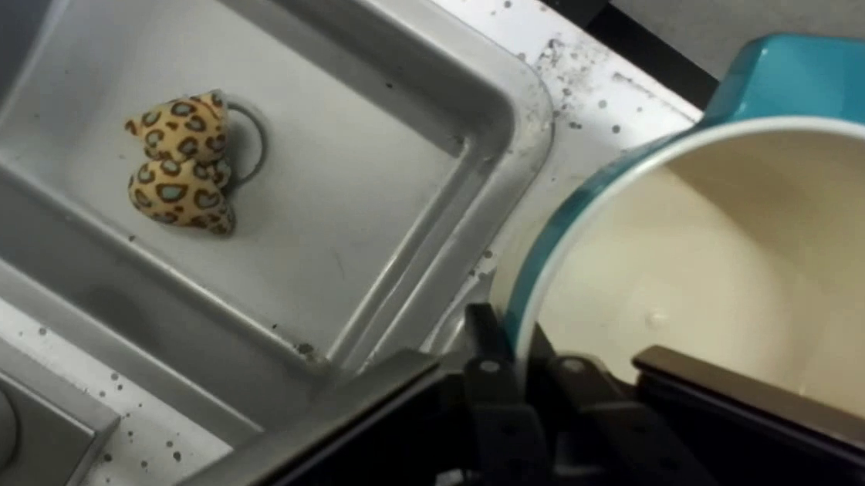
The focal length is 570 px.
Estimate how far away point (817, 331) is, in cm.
17.1
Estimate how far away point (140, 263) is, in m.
0.305
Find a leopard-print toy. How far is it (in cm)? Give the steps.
Pixel: (175, 187)
Endpoints: (181, 163), (181, 225)
Size in the image = 225 - 163 = 62 px
Actual size ≈ 3.0 cm
Distance from the camera = focal length × actual size / size in the image = 570 × 3.0 / 62 = 27.6 cm
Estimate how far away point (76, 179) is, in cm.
30.1
